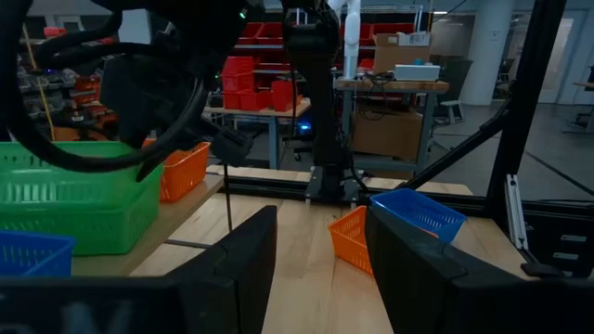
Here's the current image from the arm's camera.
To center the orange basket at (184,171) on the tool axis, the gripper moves 17 cm to the left and 9 cm down.
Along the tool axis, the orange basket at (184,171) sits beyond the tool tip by 30 cm.
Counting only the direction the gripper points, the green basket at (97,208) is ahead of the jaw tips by 15 cm.
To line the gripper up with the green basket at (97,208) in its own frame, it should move 20 cm to the left and 7 cm down.
